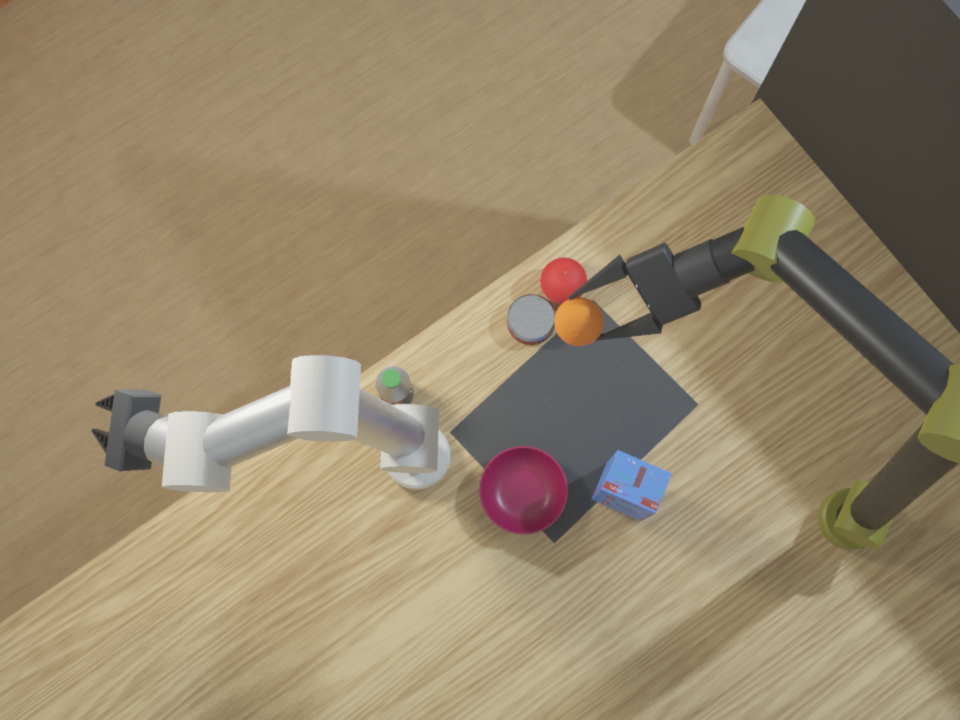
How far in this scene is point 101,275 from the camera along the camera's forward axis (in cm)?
276.8

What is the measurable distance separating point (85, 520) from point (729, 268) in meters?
1.873

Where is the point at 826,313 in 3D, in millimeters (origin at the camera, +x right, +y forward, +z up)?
(404, 1250, 54)

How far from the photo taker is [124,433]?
1422 mm

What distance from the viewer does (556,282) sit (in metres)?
1.817

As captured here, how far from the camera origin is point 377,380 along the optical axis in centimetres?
174.9

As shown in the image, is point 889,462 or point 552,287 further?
point 552,287

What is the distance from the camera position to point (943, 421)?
1.101 meters

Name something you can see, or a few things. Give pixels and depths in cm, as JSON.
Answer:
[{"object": "box", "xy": [631, 486], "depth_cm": 165.7}, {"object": "bowl", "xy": [523, 490], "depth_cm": 180.5}]

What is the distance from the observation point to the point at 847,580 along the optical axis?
69.84 inches

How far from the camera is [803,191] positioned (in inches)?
75.93

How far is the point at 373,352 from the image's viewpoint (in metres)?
2.720

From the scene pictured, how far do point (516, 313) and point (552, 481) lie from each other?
0.293m

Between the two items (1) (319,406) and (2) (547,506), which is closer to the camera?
(1) (319,406)

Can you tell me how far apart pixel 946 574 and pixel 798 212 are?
79.9cm

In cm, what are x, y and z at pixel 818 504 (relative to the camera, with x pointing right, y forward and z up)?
(56.8, 180.2, -24.3)

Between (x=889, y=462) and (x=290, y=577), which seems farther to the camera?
(x=290, y=577)

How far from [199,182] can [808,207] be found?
1617 millimetres
